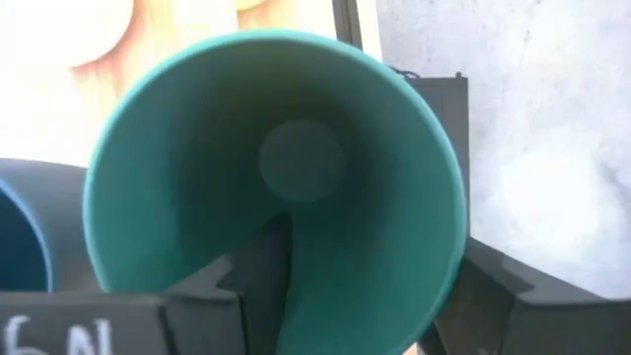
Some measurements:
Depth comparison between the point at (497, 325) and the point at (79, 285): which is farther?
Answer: the point at (79, 285)
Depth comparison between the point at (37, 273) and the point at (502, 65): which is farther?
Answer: the point at (502, 65)
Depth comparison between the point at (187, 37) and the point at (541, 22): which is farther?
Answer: the point at (541, 22)
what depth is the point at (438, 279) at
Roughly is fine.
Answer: 8 cm
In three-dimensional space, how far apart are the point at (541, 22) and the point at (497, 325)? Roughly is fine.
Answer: 133 cm
